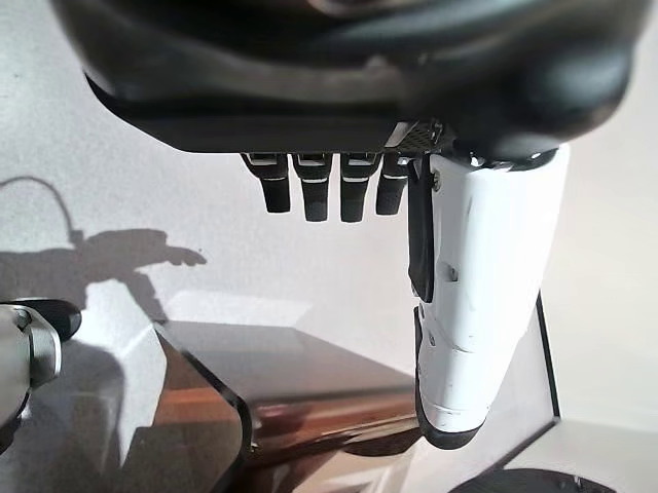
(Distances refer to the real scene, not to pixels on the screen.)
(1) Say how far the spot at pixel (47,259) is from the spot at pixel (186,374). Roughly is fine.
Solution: 0.25 m
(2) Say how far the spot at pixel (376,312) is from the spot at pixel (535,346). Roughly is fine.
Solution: 0.99 m
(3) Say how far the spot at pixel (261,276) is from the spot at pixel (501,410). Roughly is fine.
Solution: 1.02 m
